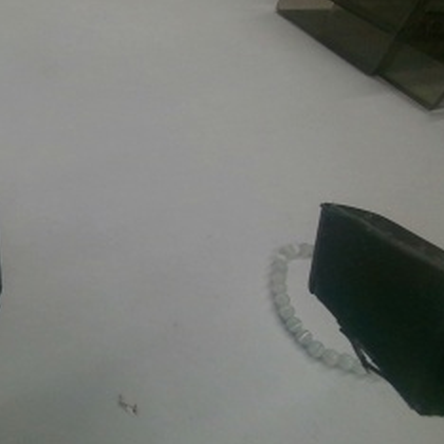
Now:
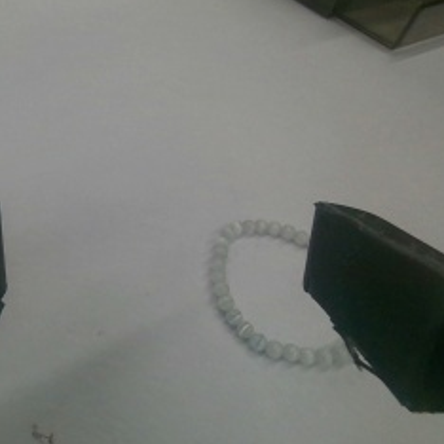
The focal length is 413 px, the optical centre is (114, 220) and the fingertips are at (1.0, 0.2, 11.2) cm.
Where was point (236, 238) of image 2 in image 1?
[292, 258]
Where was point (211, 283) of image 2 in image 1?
[272, 293]
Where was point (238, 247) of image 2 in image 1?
[294, 266]
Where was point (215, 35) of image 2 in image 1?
[268, 78]
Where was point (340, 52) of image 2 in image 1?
[381, 107]
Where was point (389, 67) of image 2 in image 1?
[426, 125]
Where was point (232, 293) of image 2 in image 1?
[292, 303]
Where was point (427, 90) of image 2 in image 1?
out of view
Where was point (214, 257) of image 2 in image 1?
[275, 271]
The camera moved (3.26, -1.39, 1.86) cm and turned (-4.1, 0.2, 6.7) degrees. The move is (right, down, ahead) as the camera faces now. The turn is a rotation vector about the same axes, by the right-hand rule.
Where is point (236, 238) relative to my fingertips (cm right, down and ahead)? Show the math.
In image 1: (292, 258)
Lens distortion: small
Corrected for the turn = (292, 258) rotated by (4.1, -0.2, -6.7) degrees = (291, 208)
Parallax in x = 291 − 236 = 55 px
Pixels from centre = 291 − 114 = 177 px
Depth = (focal length × move right − pixels from centre × move ahead) / parallax = (413 × 3.26 − 177 × 1.86) / 55 = (1346.38 − 329.22) / 55 = 1017.16 / 55 = 18.5 cm
Right of the camera = (x − centre x) × depth / focal length = (236 − 114) × 18.5 / 413 = 5.5 cm
Down from the camera = (y − centre y) × depth / focal length = (238 − 220) × 18.5 / 413 = 0.8 cm
Offset = (right, down, depth) − fingertips = (5.5, 0.8, 18.5) − (1.0, 0.2, 11.2) = (4.5, 0.6, 7.3) cm
Between the fingers? no
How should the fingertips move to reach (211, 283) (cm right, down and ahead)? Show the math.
In image 1: (272, 293)
Lens distortion: small
Corrected for the turn = (272, 293) rotated by (4.1, -0.2, -6.7) degrees = (275, 244)
Parallax in x = 275 − 211 = 64 px
Pixels from centre = 275 − 114 = 161 px
Depth = (focal length × move right − pixels from centre × move ahead) / parallax = (413 × 3.26 − 161 × 1.86) / 64 = (1346.38 − 299.46) / 64 = 1046.92 / 64 = 16.4 cm
Right of the camera = (x − centre x) × depth / focal length = (211 − 114) × 16.4 / 413 = 3.9 cm
Down from the camera = (y − centre y) × depth / focal length = (283 − 220) × 16.4 / 413 = 2.5 cm
Offset = (right, down, depth) − fingertips = (3.9, 2.5, 16.4) − (1.0, 0.2, 11.2) = (2.9, 2.3, 5.2) cm
Between the fingers? no
